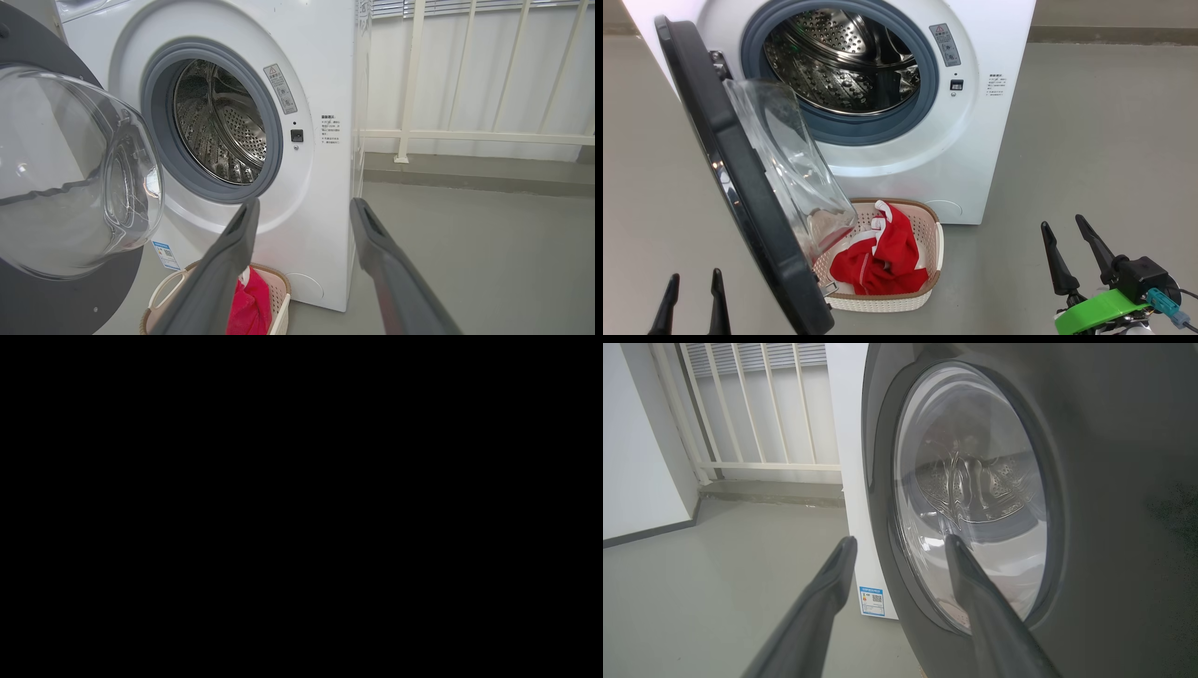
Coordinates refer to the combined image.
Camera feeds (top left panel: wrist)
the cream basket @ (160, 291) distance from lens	0.52 m
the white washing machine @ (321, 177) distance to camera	0.41 m
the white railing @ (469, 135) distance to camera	1.10 m
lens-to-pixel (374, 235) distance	0.08 m
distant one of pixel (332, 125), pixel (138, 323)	pixel (138, 323)
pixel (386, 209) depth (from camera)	0.99 m
